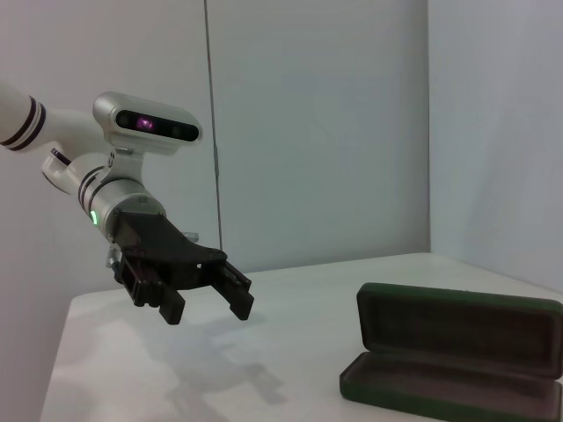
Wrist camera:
<question>Measure the straight-line distance from the point at (251, 111) to the case at (450, 354). (in mm) Write numbers in words.</question>
<answer>five hundred twenty-nine millimetres</answer>
<question>depth of the case at (450, 354)
(in mm) Write numbers in words.</question>
<answer>four hundred ninety-six millimetres</answer>
<question>How far away from the viewer does the point at (227, 304) sit (mm)? Write numbers in words.</question>
<answer>seven hundred fifty-three millimetres</answer>
<question>Distance of the point at (251, 111) from the lens (mm)? Write numbers in words.</question>
<answer>eight hundred seventy-eight millimetres</answer>
<question>What's the depth to the point at (131, 319) (mm)? Write numbers in words.</question>
<answer>six hundred ninety-eight millimetres</answer>
<question>Depth to the point at (212, 384), please. (in mm) Write numbers in words.</question>
<answer>five hundred fourteen millimetres</answer>
